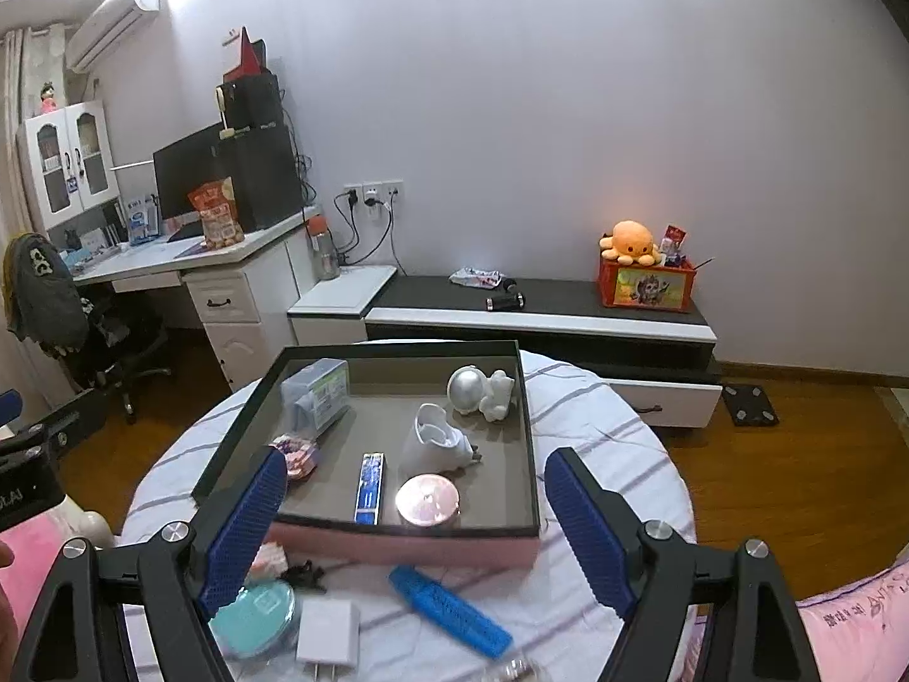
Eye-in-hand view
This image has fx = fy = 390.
Would you mind estimating how wide the round pink compact is? Report lengths in m. Roughly is fine. Answer: about 0.05 meters
From the camera, how far is the low black-and-white cabinet? Report lengths in m. Roughly is fine. Answer: about 1.21 meters
Which of the two, the blue marker or the blue stick, is further from the camera? Answer: the blue stick
For my depth test, please say which of the round pink compact and the dark-rimmed tray is the farther object. Answer: the dark-rimmed tray
